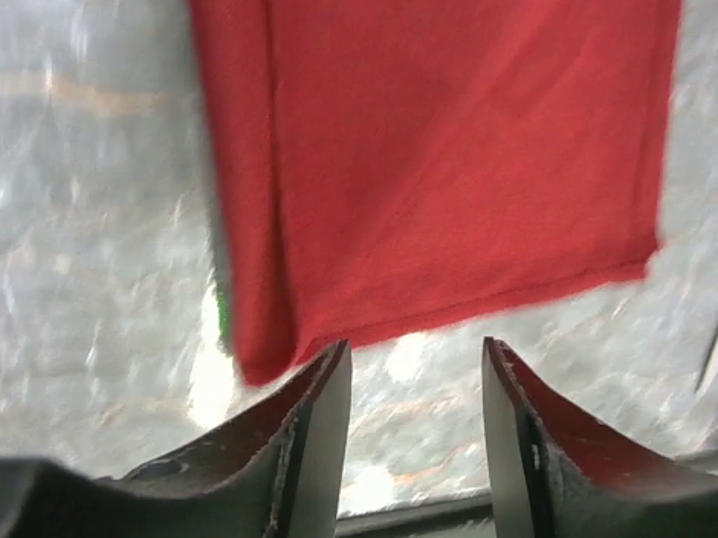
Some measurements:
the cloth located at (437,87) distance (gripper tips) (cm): 14.2
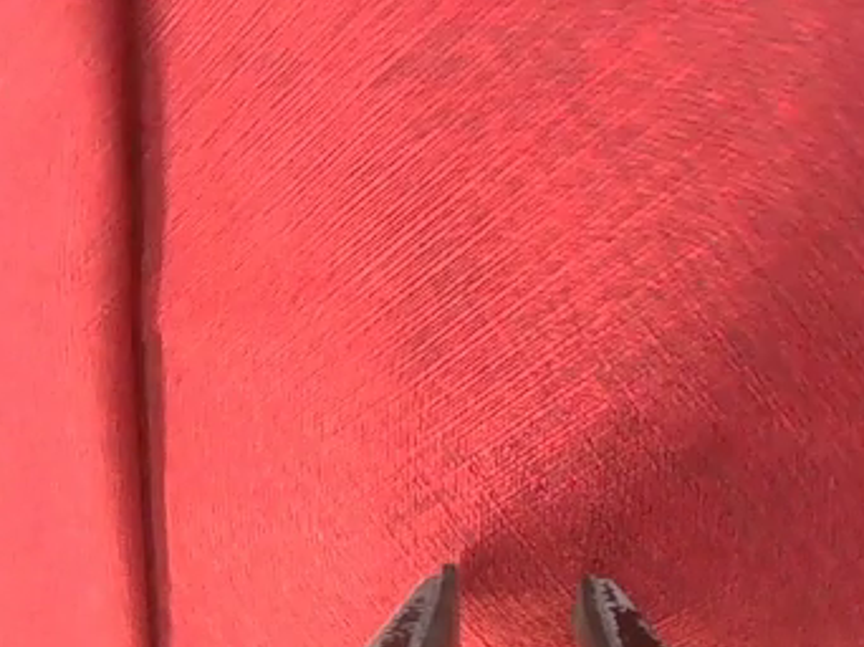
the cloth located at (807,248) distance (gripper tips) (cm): 6.5
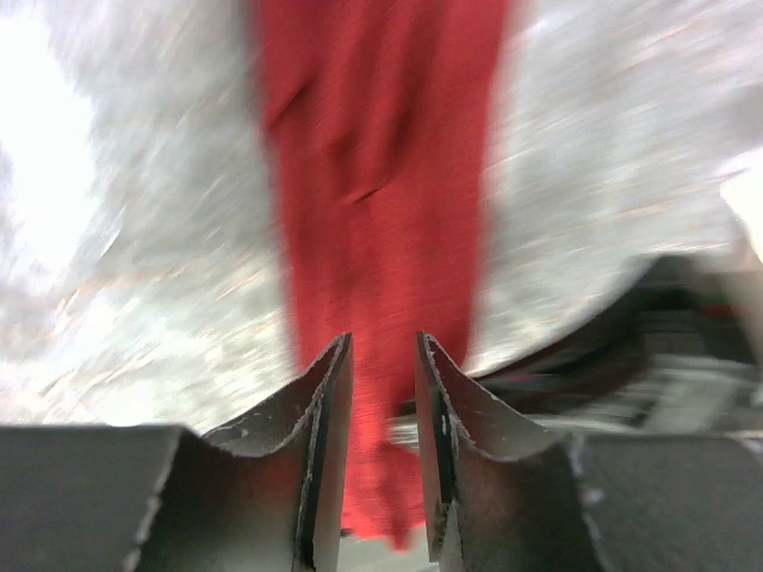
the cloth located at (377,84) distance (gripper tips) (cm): 9.5
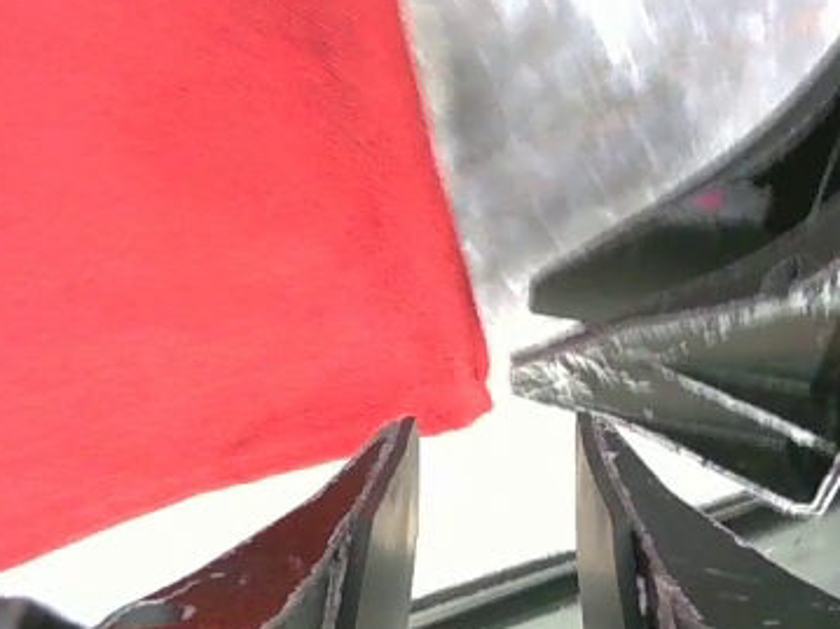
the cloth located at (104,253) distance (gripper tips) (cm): 12.1
